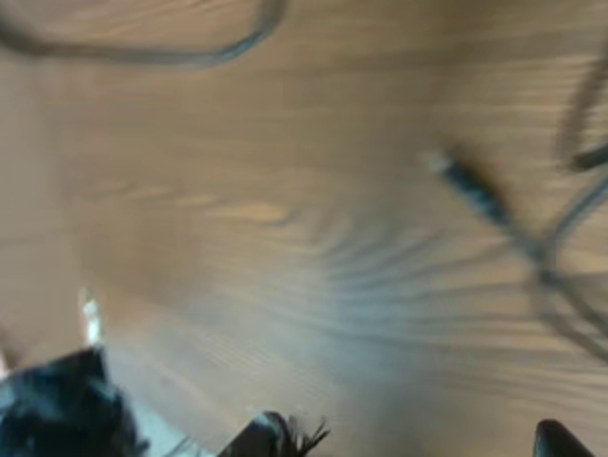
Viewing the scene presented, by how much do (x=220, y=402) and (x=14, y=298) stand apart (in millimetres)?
333

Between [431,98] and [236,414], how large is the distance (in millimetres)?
378

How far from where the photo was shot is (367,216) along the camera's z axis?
37.2 centimetres

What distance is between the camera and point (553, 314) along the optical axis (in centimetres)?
28.0

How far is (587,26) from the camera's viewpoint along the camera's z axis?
0.234m

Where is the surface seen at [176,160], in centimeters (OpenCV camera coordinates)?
(-10.1, -5.6, 56.0)

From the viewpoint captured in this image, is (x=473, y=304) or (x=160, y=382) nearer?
(x=473, y=304)

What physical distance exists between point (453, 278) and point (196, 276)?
12.11 inches

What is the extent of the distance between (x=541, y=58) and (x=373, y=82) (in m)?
0.106

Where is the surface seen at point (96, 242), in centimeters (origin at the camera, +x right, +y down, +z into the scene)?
(-22.5, 1.5, 77.7)

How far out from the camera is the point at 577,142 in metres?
0.250

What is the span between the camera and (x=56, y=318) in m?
0.841

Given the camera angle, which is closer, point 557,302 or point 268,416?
point 557,302

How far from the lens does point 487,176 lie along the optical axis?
0.962ft

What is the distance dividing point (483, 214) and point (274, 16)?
18.9 centimetres

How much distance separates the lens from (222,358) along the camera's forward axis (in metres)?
0.585

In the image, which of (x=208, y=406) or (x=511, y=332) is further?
(x=208, y=406)

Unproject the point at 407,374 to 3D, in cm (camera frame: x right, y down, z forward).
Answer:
(6.2, 8.5, 37.8)

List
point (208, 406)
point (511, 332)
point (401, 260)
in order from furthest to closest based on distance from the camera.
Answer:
1. point (208, 406)
2. point (401, 260)
3. point (511, 332)

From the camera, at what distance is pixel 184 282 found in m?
0.609

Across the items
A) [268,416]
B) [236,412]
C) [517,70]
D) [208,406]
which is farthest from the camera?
[208,406]

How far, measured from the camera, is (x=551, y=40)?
24.8cm

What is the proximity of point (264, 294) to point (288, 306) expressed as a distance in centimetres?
3.0
